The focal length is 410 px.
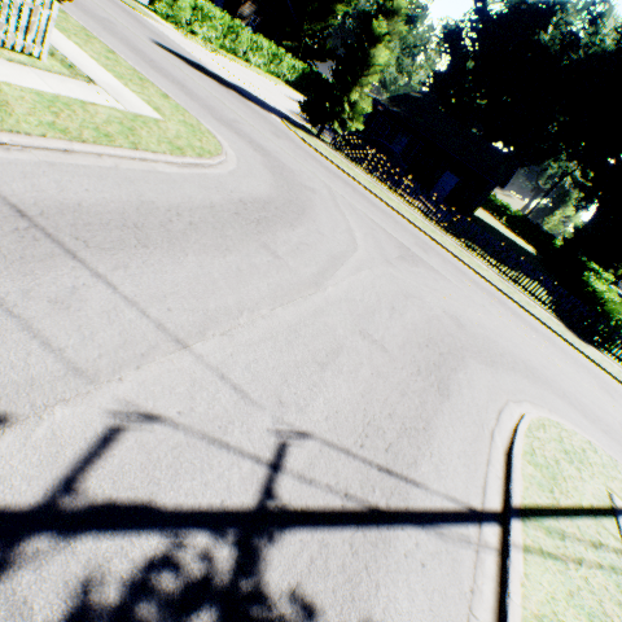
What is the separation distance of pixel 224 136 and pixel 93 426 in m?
11.5

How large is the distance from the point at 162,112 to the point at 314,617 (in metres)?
11.8

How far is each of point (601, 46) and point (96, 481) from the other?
168 feet

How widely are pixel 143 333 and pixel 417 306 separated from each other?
24.7 feet

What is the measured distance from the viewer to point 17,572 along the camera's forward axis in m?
2.56

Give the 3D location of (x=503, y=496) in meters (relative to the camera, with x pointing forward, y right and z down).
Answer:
(6.22, 2.81, 2.71)

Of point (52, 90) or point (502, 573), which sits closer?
point (502, 573)

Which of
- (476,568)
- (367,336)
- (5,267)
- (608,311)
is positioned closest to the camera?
(5,267)

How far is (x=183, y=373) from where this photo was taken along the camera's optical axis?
14.9 ft

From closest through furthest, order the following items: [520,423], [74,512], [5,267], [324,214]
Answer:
[74,512], [5,267], [520,423], [324,214]

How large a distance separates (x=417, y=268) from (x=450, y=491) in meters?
8.90

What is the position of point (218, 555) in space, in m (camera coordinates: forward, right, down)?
(3.31, -0.73, 1.93)

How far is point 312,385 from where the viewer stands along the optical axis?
18.6 ft

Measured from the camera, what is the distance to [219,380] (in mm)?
4763

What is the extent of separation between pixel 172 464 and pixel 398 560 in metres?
2.47

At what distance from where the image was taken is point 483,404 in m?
8.24

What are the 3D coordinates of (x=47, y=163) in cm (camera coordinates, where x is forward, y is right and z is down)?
(623, -407, -227)

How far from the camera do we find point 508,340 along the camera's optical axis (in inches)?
505

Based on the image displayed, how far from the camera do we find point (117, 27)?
1705cm

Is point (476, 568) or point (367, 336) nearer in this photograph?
point (476, 568)

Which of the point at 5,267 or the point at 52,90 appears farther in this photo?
the point at 52,90

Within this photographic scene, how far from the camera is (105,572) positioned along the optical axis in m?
2.81

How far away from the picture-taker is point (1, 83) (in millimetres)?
7171
